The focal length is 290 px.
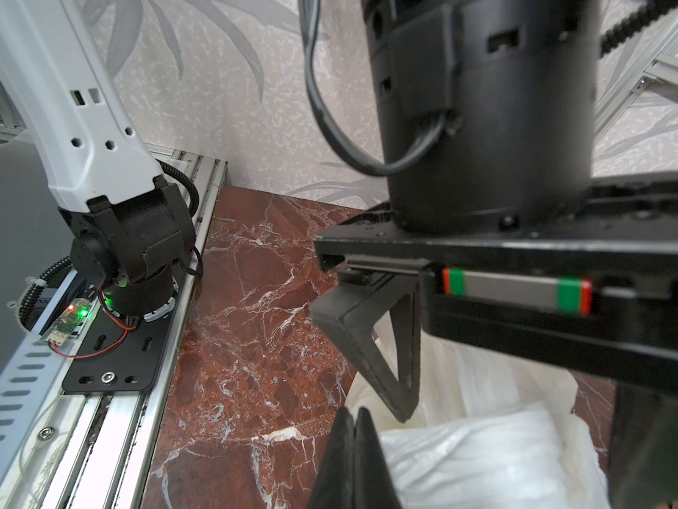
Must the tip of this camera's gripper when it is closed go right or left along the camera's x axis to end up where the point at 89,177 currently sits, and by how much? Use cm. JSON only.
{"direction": "left", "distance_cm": 18.3}

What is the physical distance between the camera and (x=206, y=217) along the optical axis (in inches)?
18.25

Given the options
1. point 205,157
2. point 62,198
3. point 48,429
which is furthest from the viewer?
point 205,157

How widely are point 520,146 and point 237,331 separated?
354 mm

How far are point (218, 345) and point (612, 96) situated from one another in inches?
32.33

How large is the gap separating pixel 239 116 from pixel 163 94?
0.393 feet

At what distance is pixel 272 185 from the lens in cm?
62.6

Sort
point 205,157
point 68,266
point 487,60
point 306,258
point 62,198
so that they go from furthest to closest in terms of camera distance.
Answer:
point 205,157 > point 306,258 > point 68,266 > point 62,198 > point 487,60

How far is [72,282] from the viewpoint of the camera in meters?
0.333

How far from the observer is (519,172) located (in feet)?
0.197

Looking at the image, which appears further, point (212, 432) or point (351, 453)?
point (212, 432)

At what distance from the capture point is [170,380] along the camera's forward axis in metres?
0.302

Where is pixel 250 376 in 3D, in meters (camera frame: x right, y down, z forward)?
(-0.098, 0.127, 0.322)

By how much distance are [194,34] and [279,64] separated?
0.127 metres

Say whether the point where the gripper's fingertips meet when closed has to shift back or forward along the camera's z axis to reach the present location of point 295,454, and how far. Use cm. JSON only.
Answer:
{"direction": "forward", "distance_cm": 19.0}

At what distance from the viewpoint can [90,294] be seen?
1.063 feet

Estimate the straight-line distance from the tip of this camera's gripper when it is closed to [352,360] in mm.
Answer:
26

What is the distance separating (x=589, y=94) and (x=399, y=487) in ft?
0.519

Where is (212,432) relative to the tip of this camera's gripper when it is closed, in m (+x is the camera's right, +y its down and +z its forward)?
(-0.126, 0.109, 0.185)

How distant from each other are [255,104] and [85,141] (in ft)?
1.167

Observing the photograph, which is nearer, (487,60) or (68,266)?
(487,60)

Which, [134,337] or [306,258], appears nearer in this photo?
[134,337]

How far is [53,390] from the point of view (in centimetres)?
26.8

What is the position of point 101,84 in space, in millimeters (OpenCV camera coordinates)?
(-171, -114, 214)

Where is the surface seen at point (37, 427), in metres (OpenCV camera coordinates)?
(-0.252, 0.135, 0.249)

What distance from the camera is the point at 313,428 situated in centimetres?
30.5

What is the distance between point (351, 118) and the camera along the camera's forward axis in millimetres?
547
